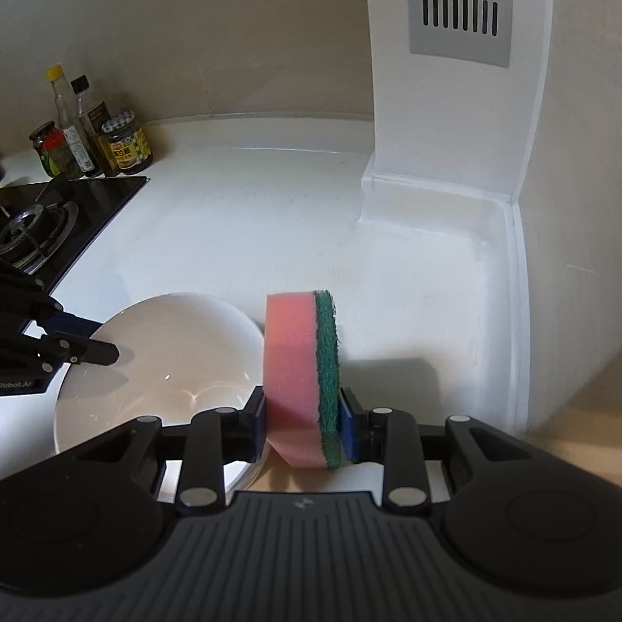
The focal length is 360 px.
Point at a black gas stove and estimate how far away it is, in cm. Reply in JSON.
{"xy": [40, 227], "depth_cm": 42.5}
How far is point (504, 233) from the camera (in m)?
0.276
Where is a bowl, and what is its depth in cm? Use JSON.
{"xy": [189, 350], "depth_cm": 26.1}
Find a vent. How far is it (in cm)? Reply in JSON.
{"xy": [455, 28], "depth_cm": 19.4}
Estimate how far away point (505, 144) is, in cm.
25.3
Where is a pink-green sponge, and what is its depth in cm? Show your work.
Position in the image: (301, 374)
Edges: (263, 381), (338, 379)
Size in the image = √((338 − 263)² + (381 − 379)²) = 75 px
Actual size ≈ 2.9 cm
Depth = focal length × actual size / size in the image = 360 × 2.9 / 75 = 13.9 cm
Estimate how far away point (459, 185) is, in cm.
30.5
